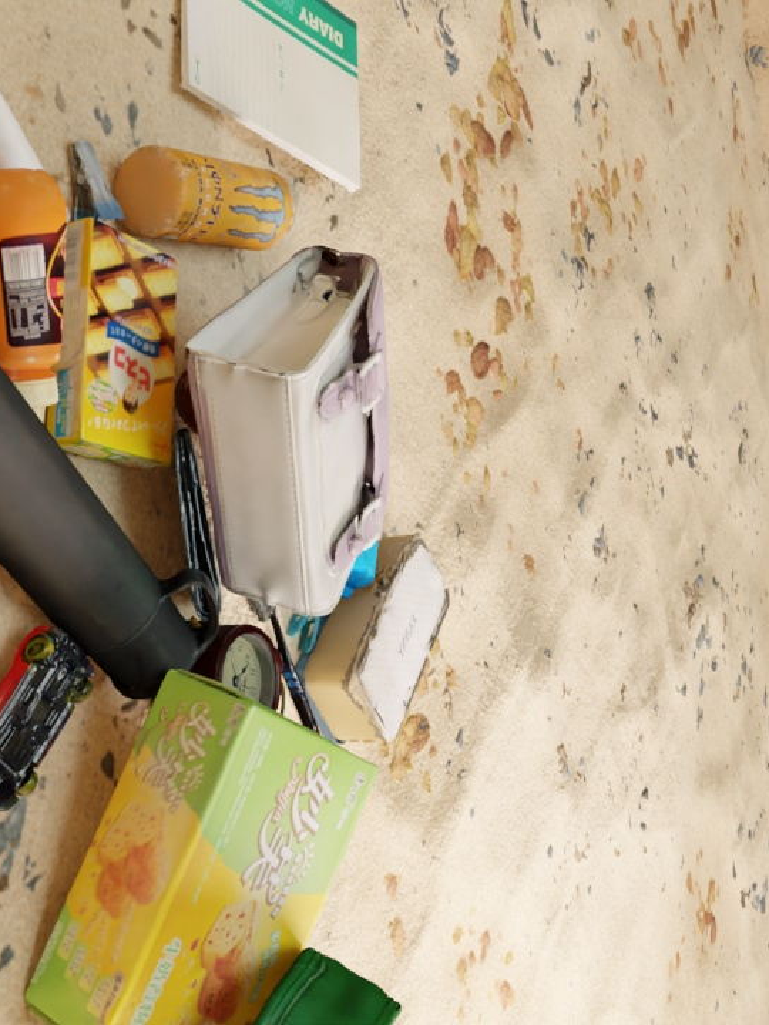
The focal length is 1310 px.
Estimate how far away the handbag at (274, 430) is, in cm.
83.8
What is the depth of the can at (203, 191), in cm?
88.5
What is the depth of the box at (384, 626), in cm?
103.5
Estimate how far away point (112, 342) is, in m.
0.795
